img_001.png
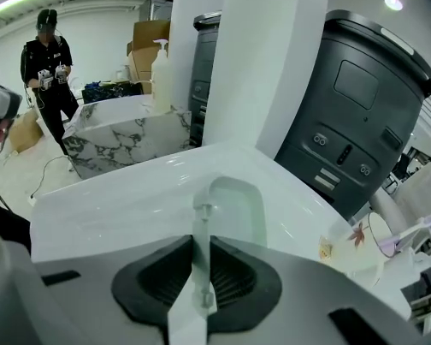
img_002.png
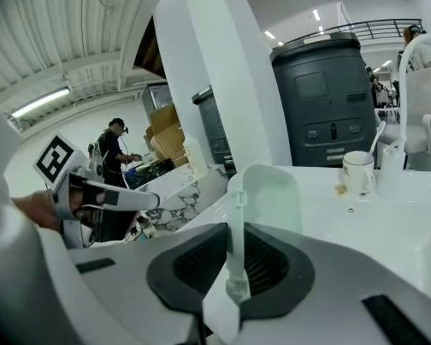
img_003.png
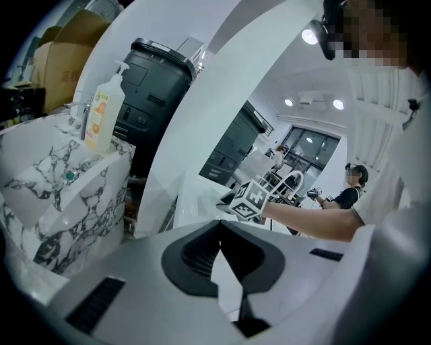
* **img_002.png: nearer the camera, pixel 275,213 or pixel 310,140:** pixel 275,213
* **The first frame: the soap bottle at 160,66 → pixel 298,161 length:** 67.9 centimetres
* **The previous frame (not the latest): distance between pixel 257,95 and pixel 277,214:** 43.0 centimetres
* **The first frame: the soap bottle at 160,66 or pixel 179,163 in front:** pixel 179,163
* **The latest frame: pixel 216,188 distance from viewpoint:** 49.4 centimetres
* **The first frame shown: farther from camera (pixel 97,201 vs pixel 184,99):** pixel 184,99
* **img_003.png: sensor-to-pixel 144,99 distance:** 48.6 centimetres
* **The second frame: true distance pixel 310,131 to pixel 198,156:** 63.9 centimetres
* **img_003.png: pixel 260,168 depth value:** 148.2 centimetres
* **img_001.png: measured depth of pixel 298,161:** 52.1 centimetres
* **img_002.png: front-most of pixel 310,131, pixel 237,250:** pixel 237,250
